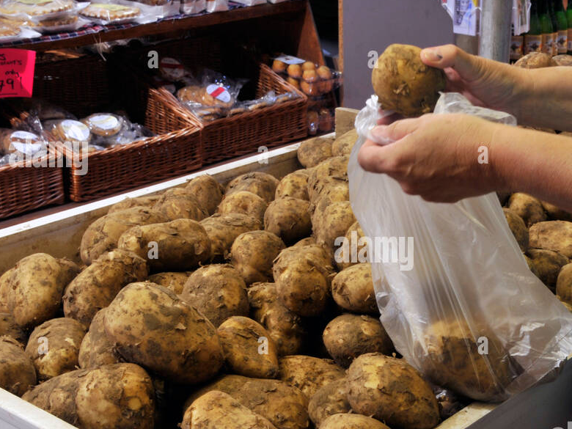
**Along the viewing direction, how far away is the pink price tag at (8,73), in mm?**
3045 millimeters.

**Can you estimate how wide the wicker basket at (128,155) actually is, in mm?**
403 millimeters.

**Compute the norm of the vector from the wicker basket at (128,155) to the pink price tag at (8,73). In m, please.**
0.338 meters.

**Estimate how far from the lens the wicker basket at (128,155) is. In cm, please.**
322.9 centimeters.

